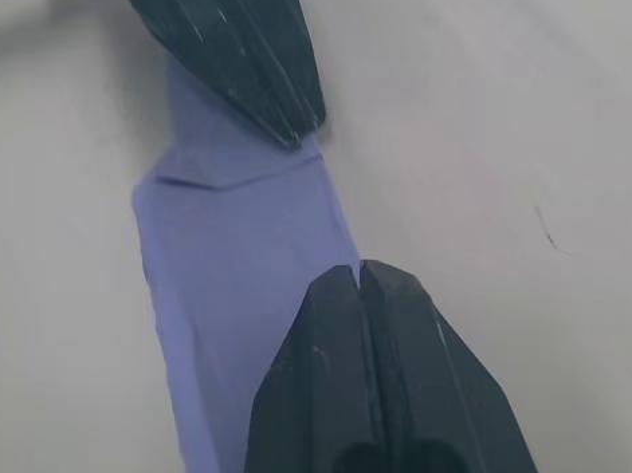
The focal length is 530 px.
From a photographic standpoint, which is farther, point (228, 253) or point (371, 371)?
point (228, 253)

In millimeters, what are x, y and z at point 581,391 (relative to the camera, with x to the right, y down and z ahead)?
(50, 30, 100)

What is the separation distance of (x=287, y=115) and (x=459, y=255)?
0.049 m

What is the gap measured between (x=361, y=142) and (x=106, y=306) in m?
0.069

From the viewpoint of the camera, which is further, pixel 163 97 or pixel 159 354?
pixel 163 97

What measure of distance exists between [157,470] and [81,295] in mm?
40

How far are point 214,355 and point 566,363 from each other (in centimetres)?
6.9

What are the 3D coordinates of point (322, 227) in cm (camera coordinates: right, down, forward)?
(0.1, -0.2, 11.7)

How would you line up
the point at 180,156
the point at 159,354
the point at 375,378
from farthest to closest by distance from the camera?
the point at 180,156, the point at 159,354, the point at 375,378

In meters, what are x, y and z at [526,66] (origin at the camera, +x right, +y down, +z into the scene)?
(0.056, -0.045, 0.138)

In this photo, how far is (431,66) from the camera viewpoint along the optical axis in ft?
0.453

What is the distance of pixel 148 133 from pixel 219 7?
1.46 inches

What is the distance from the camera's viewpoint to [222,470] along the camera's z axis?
0.094 meters

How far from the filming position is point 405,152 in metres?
0.126

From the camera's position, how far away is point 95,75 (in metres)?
0.140

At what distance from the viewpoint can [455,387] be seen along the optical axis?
0.065 meters

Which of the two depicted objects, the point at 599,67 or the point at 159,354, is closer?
the point at 159,354

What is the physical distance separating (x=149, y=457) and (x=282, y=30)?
9.0 cm

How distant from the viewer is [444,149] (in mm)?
127

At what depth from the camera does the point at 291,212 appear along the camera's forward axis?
4.68 inches

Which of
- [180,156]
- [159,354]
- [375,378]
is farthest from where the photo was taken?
[180,156]

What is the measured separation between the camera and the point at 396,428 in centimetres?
6.2

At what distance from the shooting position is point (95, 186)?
12.3 centimetres
